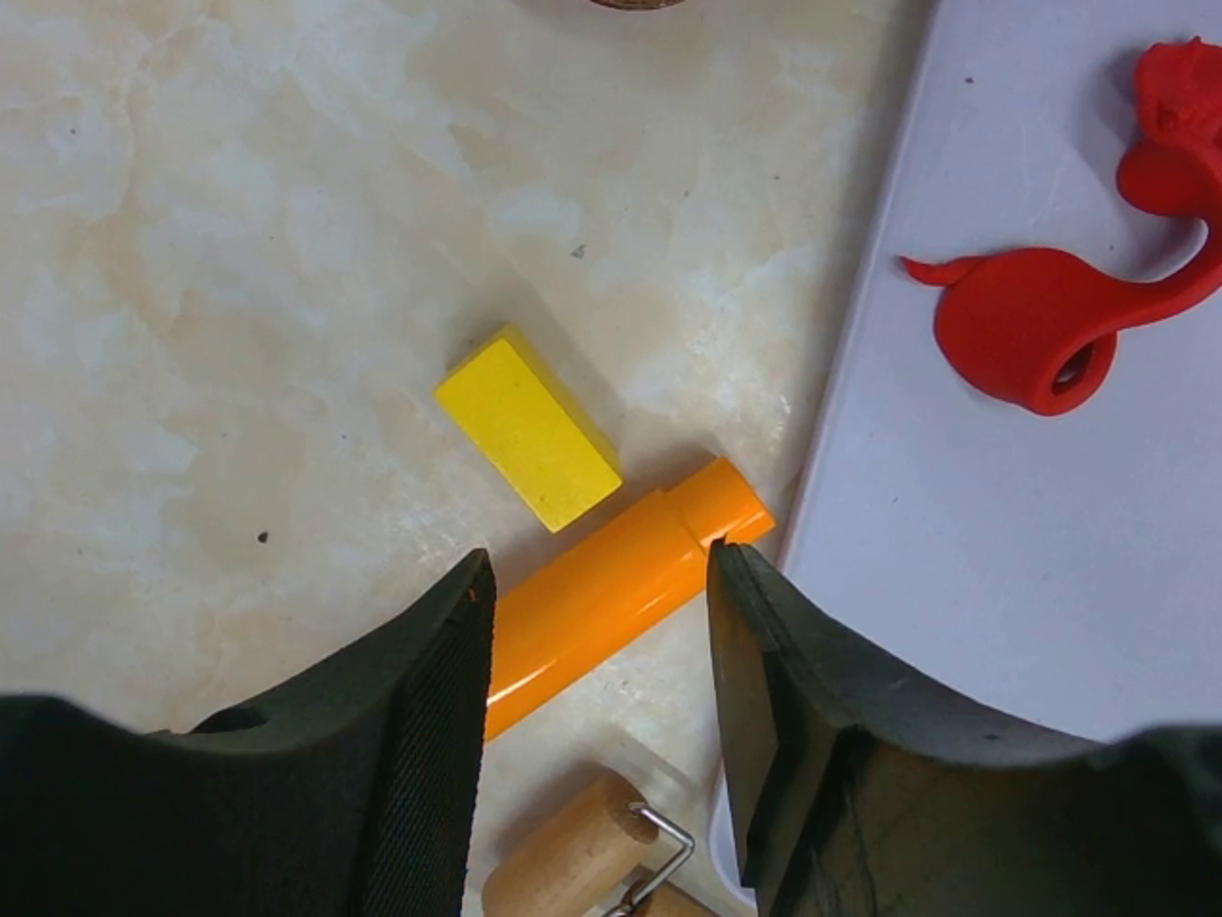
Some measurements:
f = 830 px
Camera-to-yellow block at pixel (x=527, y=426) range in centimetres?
21.4

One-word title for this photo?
Gripper

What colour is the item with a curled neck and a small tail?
Bright red

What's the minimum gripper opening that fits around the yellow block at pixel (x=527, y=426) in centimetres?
2.7

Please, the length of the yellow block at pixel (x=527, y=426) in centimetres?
5.1

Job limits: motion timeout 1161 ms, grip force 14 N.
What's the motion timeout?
1161 ms

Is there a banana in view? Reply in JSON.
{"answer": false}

